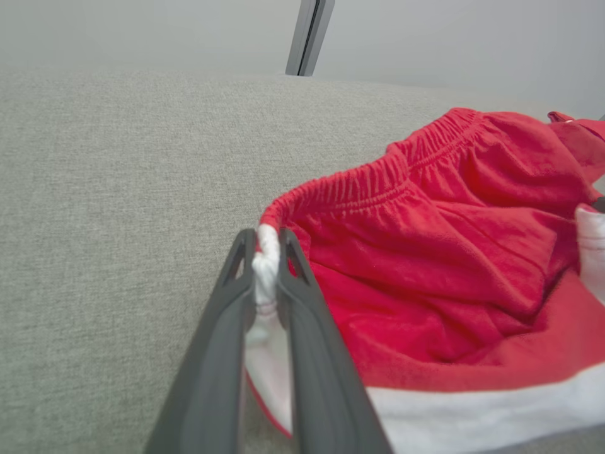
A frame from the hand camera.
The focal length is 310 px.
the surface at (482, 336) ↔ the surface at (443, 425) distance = 0.051 m
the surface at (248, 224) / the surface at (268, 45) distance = 0.544 m
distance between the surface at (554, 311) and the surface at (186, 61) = 0.635 m
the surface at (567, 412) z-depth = 0.117 m
